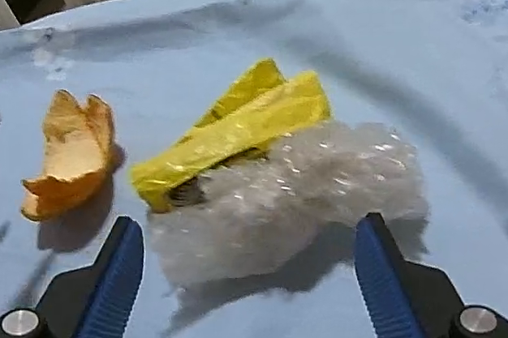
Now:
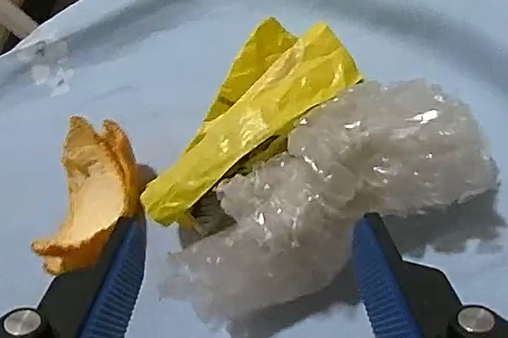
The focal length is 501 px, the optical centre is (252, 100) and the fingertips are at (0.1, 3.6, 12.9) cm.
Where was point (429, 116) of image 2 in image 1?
[386, 147]
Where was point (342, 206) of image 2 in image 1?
[307, 200]
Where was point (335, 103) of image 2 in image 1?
[312, 129]
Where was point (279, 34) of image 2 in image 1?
[273, 73]
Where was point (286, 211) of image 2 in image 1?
[262, 194]
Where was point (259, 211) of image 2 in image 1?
[239, 190]
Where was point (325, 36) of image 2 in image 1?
[312, 82]
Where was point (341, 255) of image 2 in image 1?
[294, 245]
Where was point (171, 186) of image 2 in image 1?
[160, 167]
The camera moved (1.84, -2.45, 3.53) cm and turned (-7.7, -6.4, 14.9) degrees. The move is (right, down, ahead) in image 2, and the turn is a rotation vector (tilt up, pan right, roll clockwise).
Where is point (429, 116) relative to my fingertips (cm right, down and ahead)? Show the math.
Same point in image 1: (386, 147)
Lens distortion: small
Corrected for the turn = (386, 147) rotated by (7.7, 6.4, -14.9) degrees = (447, 36)
Disparity in y = 36 - 116 = -80 px
Pixels from centre = 36 - 100 = -64 px
Depth = (focal length * move down - pixels from centre * move ahead) / disparity = (501 * (-2.45) - (-64) * 3.53) / (-80) = (-1227.45 - (-225.92)) / (-80) = -1001.53 / (-80) = 12.5 cm
Right of the camera: about 4.6 cm
Down from the camera: about 0.4 cm
Offset = (right, down, depth) - fingertips = (4.6, 0.4, 12.5) - (0.1, 3.6, 12.9) = (4.5, -3.2, -0.4) cm
Is that point where the fingertips would close? no
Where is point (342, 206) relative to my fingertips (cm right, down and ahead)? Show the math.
Same point in image 1: (307, 200)
Lens distortion: small
Corrected for the turn = (307, 200) rotated by (7.7, 6.4, -14.9) degrees = (378, 109)
Disparity in y = 109 - 206 = -97 px
Pixels from centre = 109 - 100 = 9 px
Depth = (focal length * move down - pixels from centre * move ahead) / disparity = (501 * (-2.45) - 9 * 3.53) / (-97) = (-1227.45 - 31.77) / (-97) = -1259.22 / (-97) = 13.0 cm
Right of the camera = (x - centre x) * depth / focal length = (342 - 252) * 13.0 / 501 = 2.3 cm
Down from the camera = (y - centre y) * depth / focal length = (206 - 100) * 13.0 / 501 = 2.8 cm
Offset = (right, down, depth) - fingertips = (2.3, 2.8, 13.0) - (0.1, 3.6, 12.9) = (2.2, -0.8, 0.1) cm
Is that point where the fingertips would close? maybe
